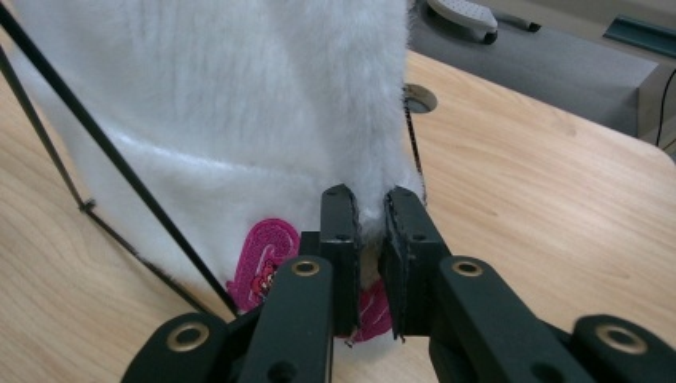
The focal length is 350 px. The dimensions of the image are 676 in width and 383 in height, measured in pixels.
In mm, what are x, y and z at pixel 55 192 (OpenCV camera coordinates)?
(-201, 0, 245)

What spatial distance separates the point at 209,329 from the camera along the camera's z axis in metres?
0.058

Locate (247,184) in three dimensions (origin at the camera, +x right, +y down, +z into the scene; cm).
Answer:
(-3.3, -0.3, 12.7)

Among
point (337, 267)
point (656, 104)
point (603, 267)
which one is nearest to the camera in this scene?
point (337, 267)

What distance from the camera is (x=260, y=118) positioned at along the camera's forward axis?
4.58 inches

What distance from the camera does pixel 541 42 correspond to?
170.2cm

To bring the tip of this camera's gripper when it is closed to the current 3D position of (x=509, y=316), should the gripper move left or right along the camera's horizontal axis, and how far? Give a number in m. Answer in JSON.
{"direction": "right", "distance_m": 0.019}

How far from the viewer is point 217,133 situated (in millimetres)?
126

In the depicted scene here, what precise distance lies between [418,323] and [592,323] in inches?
1.37

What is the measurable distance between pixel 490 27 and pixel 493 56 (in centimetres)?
14.4

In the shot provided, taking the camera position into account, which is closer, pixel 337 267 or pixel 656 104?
pixel 337 267

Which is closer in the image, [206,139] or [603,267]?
[206,139]

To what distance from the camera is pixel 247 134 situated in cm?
12.1

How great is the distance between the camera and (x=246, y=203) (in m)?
0.130

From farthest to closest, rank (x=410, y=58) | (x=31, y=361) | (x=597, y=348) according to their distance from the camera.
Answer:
(x=410, y=58)
(x=31, y=361)
(x=597, y=348)

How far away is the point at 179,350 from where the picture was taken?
0.053 m

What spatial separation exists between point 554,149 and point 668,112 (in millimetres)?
1280

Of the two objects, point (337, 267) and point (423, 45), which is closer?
point (337, 267)

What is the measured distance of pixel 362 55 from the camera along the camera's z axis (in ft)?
0.297

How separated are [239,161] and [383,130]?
0.188ft

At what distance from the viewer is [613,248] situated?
10.23 inches

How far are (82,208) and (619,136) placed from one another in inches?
18.87

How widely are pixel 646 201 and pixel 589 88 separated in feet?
4.962

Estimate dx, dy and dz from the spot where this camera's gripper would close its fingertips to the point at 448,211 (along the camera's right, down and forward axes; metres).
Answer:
(0.078, 0.006, 0.155)

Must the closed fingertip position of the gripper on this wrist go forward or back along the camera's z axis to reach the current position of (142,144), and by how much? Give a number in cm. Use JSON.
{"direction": "forward", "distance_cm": 2.7}

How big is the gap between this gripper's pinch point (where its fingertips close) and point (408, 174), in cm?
2.2

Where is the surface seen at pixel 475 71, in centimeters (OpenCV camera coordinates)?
(60.0, -52.3, 148.3)
